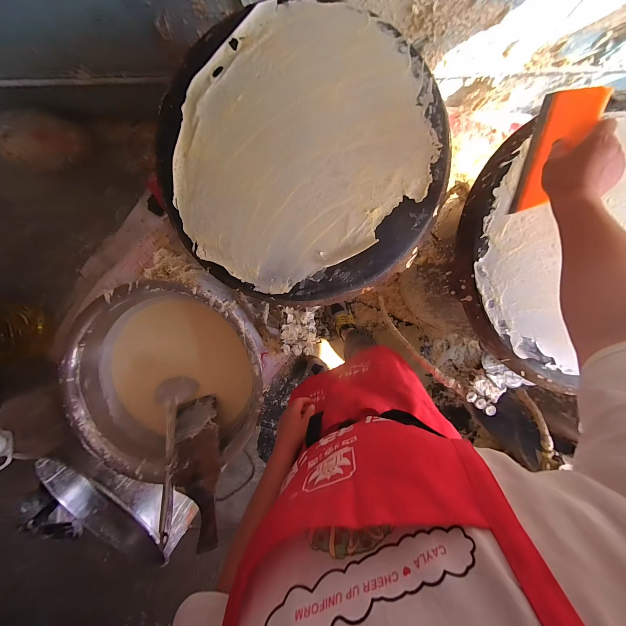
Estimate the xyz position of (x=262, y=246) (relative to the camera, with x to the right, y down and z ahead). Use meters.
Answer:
(-0.112, -0.146, 0.590)

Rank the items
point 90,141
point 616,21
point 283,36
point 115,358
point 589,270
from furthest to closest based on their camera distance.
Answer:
1. point 90,141
2. point 616,21
3. point 115,358
4. point 283,36
5. point 589,270

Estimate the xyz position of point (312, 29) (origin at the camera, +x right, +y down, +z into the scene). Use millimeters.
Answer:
(-2, -586, 554)

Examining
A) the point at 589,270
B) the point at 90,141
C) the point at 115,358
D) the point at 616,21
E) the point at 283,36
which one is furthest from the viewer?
the point at 90,141

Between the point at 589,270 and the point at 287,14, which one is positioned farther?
the point at 287,14

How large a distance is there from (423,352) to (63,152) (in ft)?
6.623

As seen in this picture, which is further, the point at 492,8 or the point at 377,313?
the point at 377,313

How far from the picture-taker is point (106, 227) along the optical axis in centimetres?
146.6

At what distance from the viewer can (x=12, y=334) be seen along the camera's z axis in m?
1.271

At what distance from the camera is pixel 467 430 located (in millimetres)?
1412

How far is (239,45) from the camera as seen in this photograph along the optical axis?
55.4 centimetres

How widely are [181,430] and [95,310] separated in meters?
0.355

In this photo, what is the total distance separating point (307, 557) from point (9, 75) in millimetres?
1861

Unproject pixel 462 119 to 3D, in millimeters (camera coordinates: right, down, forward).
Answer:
(655, -847, 1168)

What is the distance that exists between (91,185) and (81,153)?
0.141 meters

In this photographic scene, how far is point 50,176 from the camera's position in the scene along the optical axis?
52.14 inches

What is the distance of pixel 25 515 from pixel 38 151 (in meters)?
1.588

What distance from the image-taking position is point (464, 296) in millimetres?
614

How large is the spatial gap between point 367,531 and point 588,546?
0.451ft

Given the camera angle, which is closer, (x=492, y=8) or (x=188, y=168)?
(x=188, y=168)

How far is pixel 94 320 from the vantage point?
0.633m

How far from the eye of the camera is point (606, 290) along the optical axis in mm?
318

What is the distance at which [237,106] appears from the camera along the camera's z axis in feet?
1.829
